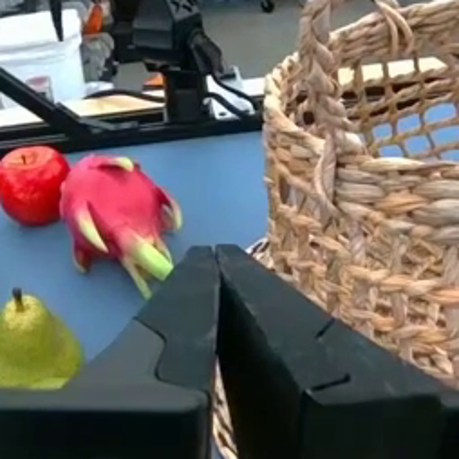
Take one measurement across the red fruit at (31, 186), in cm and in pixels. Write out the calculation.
Actual size ≈ 7.8 cm
Edge pixels: (31, 147), (31, 224)
Size in the image = 224 - 147 = 77 px
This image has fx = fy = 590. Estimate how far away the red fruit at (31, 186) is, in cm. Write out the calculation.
Distance from the camera = focal length * actual size / size in the image = 590 * 7.8 / 77 = 59.8 cm
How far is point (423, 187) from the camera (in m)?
0.217
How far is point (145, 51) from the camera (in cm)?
69.8
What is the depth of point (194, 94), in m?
0.725
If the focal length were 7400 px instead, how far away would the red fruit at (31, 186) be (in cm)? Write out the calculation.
Distance from the camera = focal length * actual size / size in the image = 7400 * 7.8 / 77 = 749.6 cm
